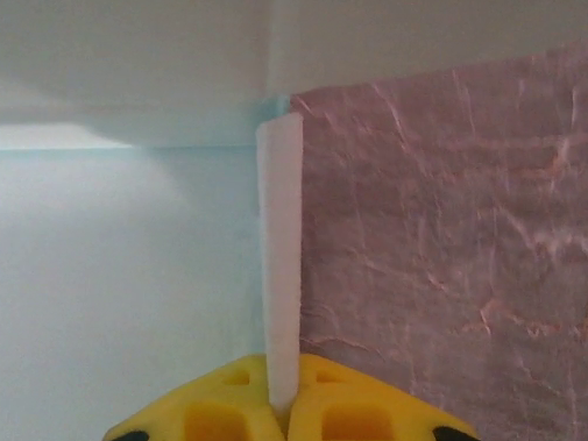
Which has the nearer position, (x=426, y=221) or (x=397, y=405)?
(x=397, y=405)

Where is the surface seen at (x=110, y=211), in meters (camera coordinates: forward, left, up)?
(0.128, 0.052, 0.003)

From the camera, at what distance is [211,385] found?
78 mm

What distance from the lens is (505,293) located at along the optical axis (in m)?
0.133

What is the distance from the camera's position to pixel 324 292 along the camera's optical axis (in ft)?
0.425

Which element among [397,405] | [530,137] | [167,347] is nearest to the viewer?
[397,405]

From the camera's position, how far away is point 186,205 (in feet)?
0.425

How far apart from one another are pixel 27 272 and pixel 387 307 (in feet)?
0.331

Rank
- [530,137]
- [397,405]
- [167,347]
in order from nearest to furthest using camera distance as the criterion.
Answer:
[397,405] → [167,347] → [530,137]

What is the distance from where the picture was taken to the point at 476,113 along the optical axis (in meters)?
0.144

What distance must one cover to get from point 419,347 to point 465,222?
39mm

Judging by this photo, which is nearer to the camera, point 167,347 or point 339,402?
point 339,402

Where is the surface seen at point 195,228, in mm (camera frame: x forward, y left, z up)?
(129, 28, -2)

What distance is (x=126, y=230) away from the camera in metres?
0.127

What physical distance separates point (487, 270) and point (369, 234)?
0.118ft

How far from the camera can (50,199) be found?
0.128 meters

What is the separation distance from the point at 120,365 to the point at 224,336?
0.094 feet

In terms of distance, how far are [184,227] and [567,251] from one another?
0.114 m

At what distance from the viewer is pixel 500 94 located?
5.73 inches

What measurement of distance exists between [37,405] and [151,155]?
0.243ft

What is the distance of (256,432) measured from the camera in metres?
0.067

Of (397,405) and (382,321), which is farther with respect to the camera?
(382,321)

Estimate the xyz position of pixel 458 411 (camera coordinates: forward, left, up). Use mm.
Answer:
(126, -45, -52)
